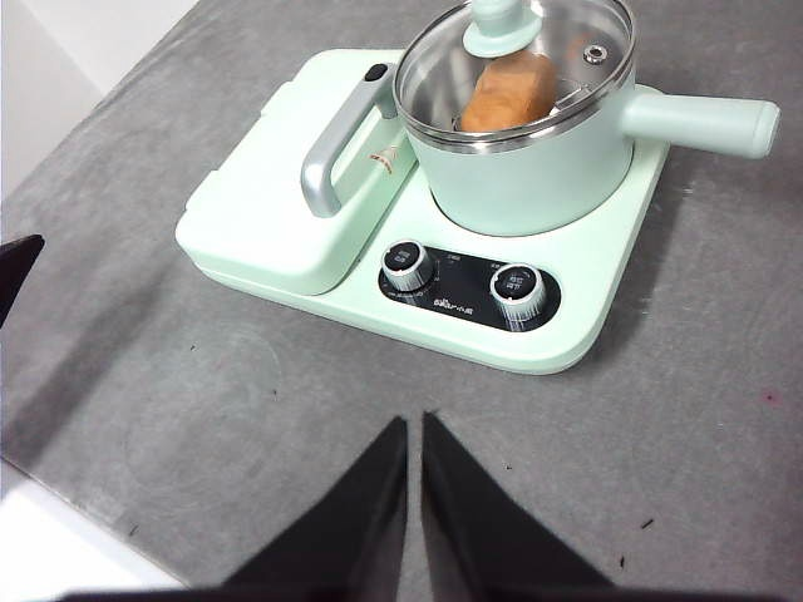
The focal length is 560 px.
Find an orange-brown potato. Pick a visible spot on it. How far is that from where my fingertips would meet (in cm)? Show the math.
Where the fingertips would meet: pixel (416, 434), depth ≈ 12.3 cm
Orange-brown potato: pixel (515, 93), depth ≈ 36.2 cm
Ahead = object depth - fingertip depth = 36.2 - 12.3 = 23.9 cm
Right of the fingertips ≈ 6.5 cm
Down from the fingertips ≈ -16.1 cm
Distance = √(ahead² + right² + down²) = √(23.9² + 6.5² + (-16.1)²) = 29.5 cm
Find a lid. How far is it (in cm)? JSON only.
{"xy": [586, 36], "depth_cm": 35.7}
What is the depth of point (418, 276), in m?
0.39
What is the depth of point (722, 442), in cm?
33.5
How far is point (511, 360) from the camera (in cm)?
35.4
